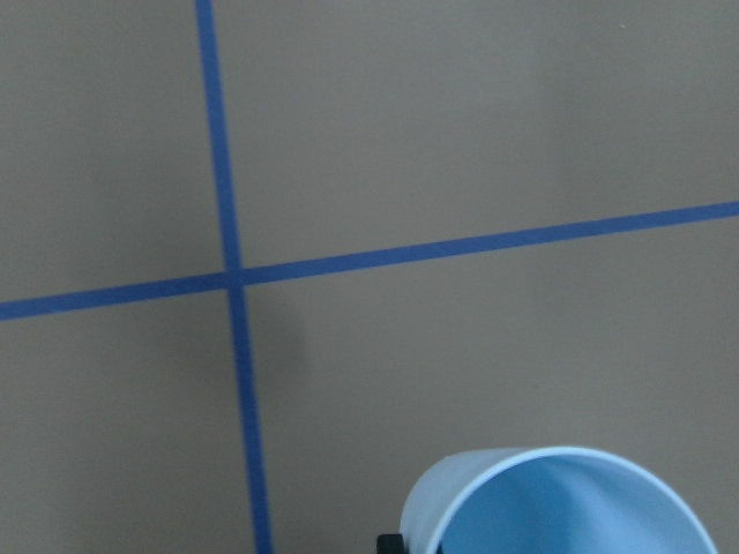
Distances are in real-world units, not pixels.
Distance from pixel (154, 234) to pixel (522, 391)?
242 mm.
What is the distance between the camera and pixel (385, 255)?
328 mm.
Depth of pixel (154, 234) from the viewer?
309 mm.
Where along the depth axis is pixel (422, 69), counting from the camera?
334 mm.
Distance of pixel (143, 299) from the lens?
307 mm.
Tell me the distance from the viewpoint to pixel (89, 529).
299 mm.
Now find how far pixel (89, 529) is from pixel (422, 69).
333 mm.
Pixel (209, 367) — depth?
311 mm.
